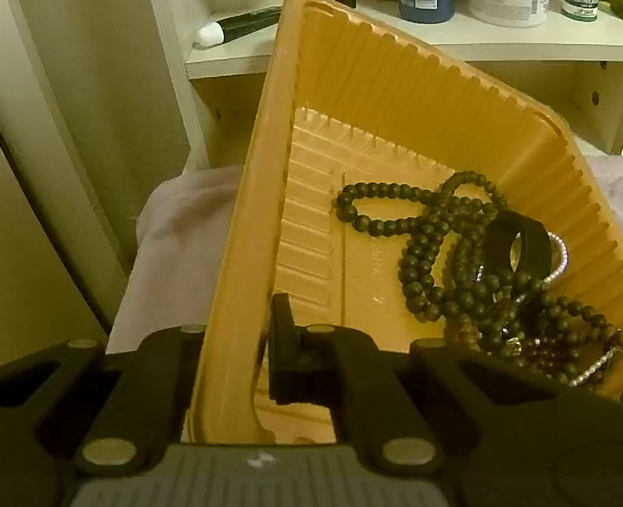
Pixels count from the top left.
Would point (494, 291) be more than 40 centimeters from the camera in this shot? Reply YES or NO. NO
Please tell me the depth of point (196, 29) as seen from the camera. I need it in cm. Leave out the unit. 31.7
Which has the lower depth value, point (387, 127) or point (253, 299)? point (253, 299)
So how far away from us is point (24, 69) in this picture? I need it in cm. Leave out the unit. 35.3
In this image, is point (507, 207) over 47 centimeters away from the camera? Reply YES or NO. NO
